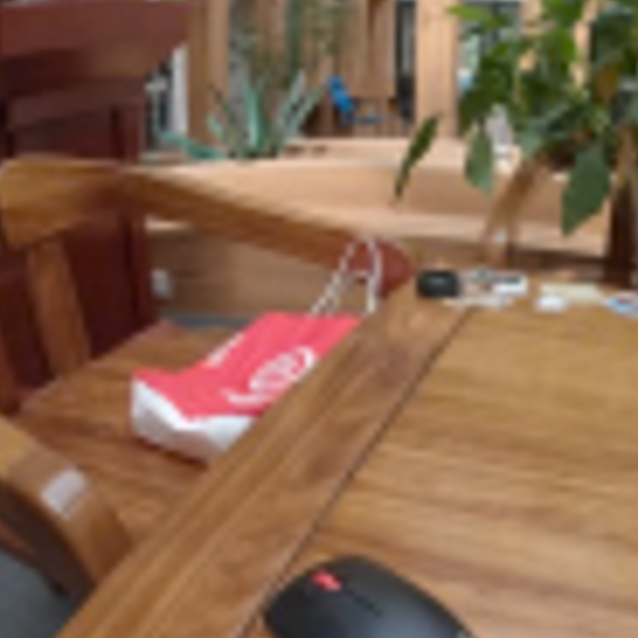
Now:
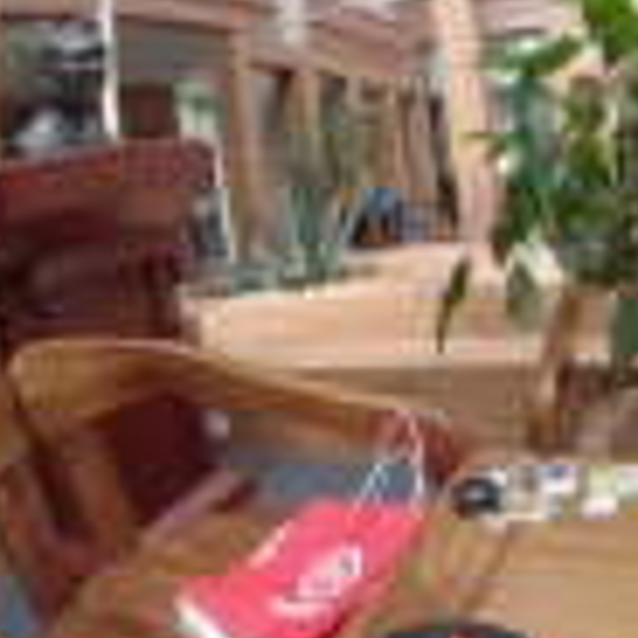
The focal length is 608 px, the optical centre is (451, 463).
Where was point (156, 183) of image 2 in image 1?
[135, 38]
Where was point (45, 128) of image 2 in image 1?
out of view
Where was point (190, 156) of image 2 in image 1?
[171, 15]
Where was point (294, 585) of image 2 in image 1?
[246, 381]
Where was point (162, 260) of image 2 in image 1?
[130, 111]
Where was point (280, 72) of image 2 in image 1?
out of view
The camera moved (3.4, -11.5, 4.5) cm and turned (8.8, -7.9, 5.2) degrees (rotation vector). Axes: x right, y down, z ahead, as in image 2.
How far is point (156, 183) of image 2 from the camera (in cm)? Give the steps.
In image 1: (135, 38)
Lens distortion: too large to triangulate
Depth ~ 124.7 cm
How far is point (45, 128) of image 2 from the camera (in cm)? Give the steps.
In image 1: out of view, so can't triangulate
Depth ~ 105.3 cm
